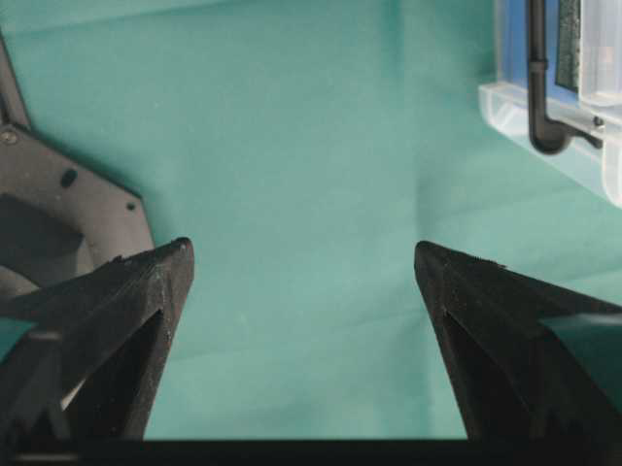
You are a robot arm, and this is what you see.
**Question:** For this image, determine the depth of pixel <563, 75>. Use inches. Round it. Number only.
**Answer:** 13

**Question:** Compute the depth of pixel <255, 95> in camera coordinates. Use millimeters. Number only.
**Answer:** 390

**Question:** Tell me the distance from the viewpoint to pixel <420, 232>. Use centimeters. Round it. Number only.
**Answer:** 45

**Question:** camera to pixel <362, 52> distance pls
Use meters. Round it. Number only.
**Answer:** 0.39

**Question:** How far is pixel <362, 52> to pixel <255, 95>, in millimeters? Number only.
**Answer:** 73

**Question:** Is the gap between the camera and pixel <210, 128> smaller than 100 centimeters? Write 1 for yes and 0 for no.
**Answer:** 1

